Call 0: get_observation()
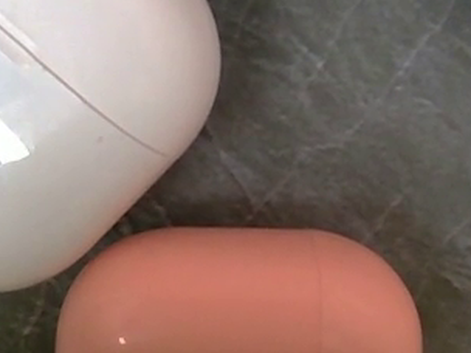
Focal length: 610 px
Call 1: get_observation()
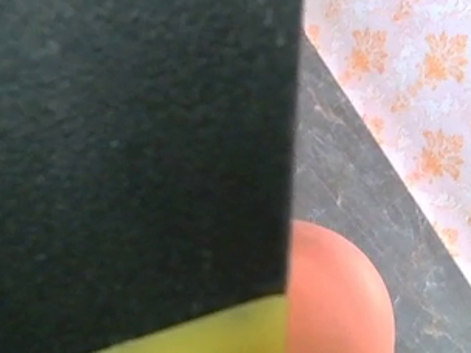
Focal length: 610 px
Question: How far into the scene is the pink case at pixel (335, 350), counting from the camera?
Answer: about 6.8cm

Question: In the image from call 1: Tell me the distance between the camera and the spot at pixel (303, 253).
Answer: about 7.1cm

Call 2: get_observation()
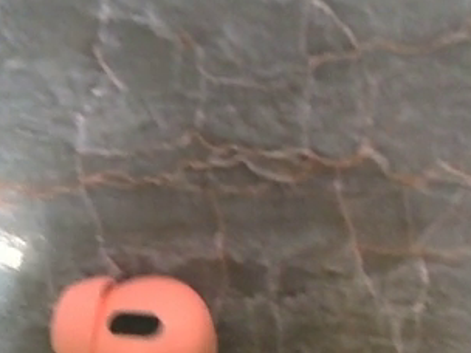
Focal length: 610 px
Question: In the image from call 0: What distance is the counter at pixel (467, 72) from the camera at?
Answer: about 7.7cm

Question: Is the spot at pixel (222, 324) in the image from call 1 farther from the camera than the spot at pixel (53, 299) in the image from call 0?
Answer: no

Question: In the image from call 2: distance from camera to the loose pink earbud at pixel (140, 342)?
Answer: about 7.6cm

